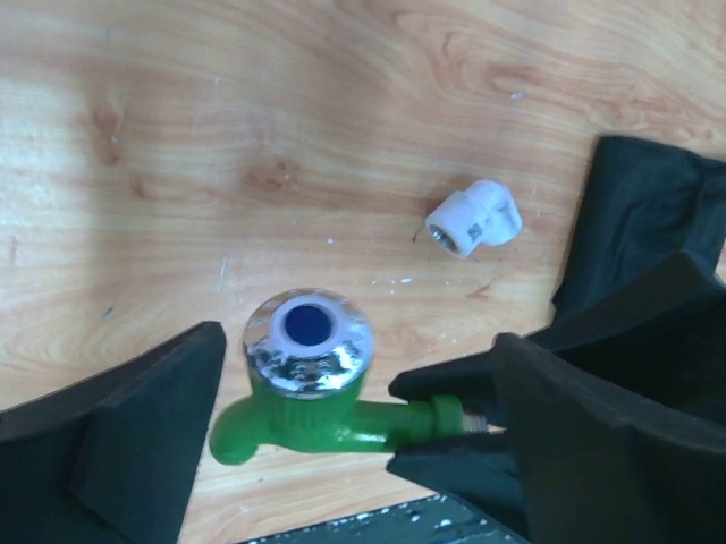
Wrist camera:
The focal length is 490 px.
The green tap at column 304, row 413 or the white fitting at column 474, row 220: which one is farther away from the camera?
the white fitting
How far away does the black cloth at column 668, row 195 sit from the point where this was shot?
about 0.445 metres
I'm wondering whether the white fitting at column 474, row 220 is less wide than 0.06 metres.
yes
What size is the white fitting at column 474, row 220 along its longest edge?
about 0.058 metres
